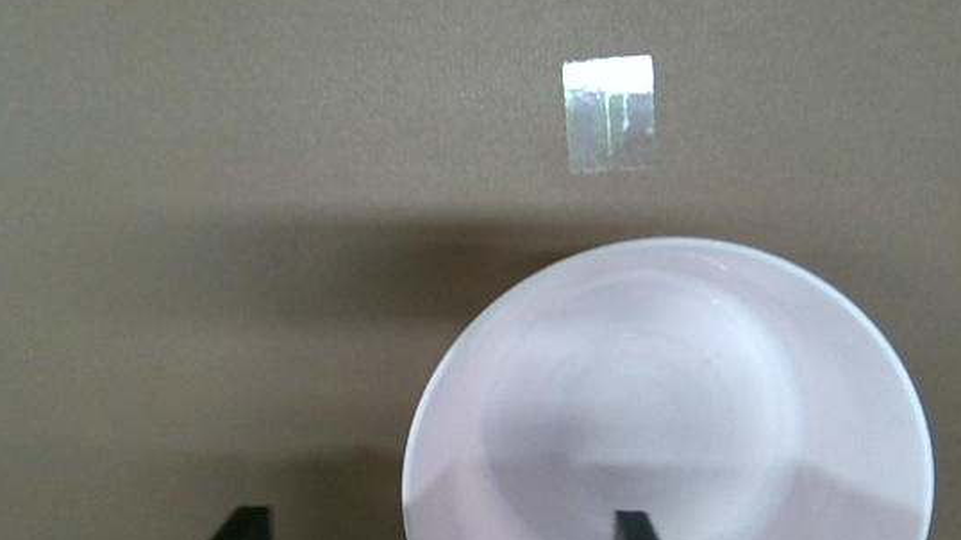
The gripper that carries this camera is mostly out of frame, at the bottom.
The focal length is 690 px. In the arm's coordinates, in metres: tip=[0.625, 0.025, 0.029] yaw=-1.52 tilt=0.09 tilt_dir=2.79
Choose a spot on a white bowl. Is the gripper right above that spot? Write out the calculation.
White bowl: pixel (697, 383)
Going straight down, the gripper lands at: (448, 498)
Error right in the image ≈ 0.070 m
Error up in the image ≈ 0.022 m
Image right, in the arm's axes = (cos(yaw), sin(yaw)) = (cos(-1.52), sin(-1.52)) = (0.051, -0.999)
Image up, in the arm's axes = (-sin(yaw), cos(yaw)) = (0.999, 0.051)
Move = error right × image right + error up × image up = 0.070 × (0.051, -0.999) + 0.022 × (0.999, 0.051) = (0.026, -0.069) m
Target = tip + move = (0.625, 0.025) + (0.026, -0.069) = (0.651, -0.044) m
Length of the move = √(0.026² + (-0.069)²) = 0.074 m
Lined up (within 0.02 m)? 0.074 ≥ 0.02, so no
